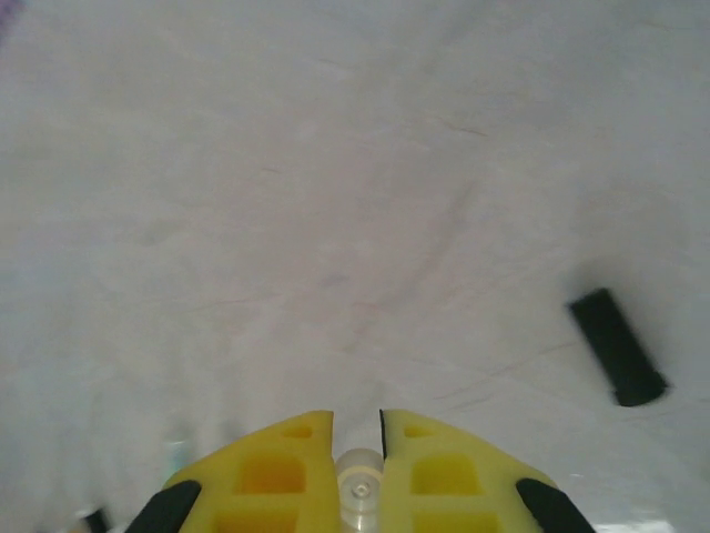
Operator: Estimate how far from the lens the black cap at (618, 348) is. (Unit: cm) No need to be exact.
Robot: 14 centimetres
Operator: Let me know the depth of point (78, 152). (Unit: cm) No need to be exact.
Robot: 28 centimetres
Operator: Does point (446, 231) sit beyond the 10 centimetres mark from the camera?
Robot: yep
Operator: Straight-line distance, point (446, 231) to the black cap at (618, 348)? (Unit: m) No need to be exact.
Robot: 0.07 metres
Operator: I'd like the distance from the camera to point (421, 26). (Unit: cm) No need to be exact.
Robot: 17 centimetres
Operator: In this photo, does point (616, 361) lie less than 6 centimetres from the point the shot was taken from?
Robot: nope
